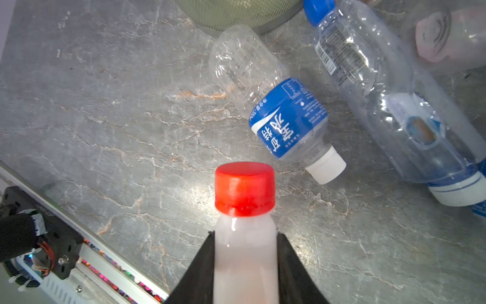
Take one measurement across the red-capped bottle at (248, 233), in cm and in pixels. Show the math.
Real size: about 2.9 cm
Opposite edges: (215, 233), (276, 233)
Apparent size = 276 - 215 = 61 px
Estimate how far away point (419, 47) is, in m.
0.171
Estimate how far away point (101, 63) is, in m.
0.281
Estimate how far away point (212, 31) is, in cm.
23.1
